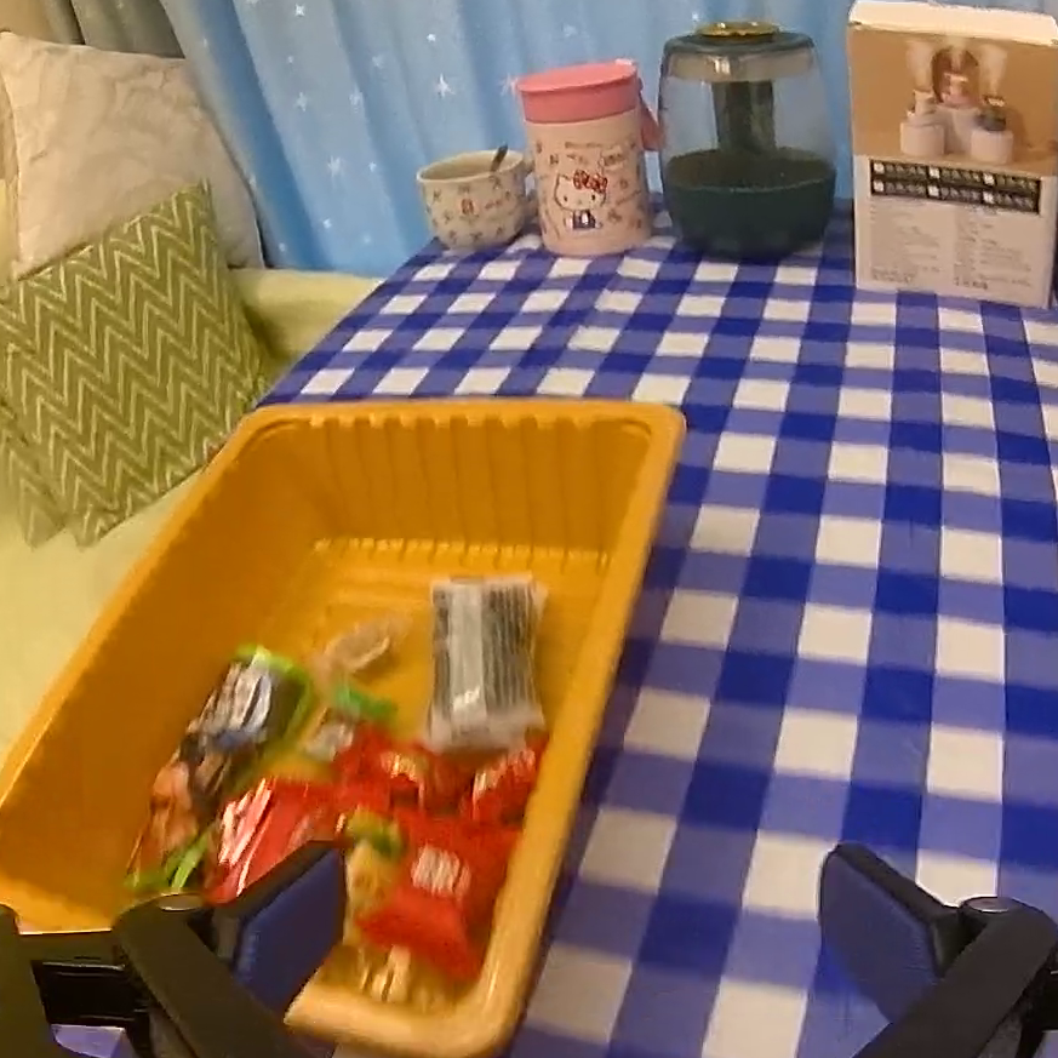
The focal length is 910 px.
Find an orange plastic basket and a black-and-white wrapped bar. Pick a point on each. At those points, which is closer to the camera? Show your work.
Orange plastic basket: at (453, 421), depth ≈ 39.4 cm
Black-and-white wrapped bar: at (484, 657), depth ≈ 34.8 cm
Depths: 34.8 < 39.4
Answer: black-and-white wrapped bar
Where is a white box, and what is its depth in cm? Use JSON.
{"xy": [956, 154], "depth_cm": 47.0}
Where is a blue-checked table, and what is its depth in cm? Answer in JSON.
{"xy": [1011, 590], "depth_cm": 35.8}
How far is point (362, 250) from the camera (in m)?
1.255
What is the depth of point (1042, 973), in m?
0.076
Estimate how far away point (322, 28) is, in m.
0.992
